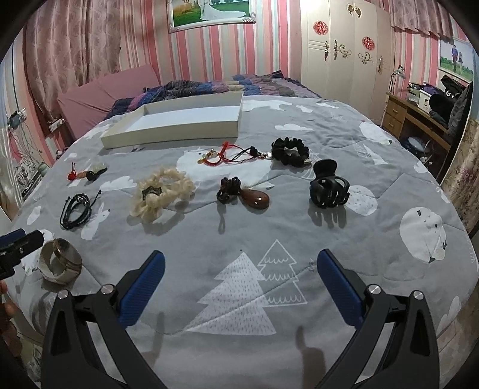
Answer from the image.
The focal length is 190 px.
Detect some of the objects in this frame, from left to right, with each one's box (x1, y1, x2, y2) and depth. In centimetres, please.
- white shallow box: [101, 91, 243, 149], 43.2 cm
- purple patterned blanket: [105, 71, 320, 119], 181.8 cm
- beige hair scrunchie: [131, 168, 195, 223], 20.6 cm
- red string bracelet: [198, 141, 272, 166], 27.7 cm
- brown pendant necklace: [216, 177, 270, 210], 20.6 cm
- black cord bracelet: [272, 137, 310, 168], 25.3 cm
- black hair scrunchie: [310, 159, 350, 209], 18.5 cm

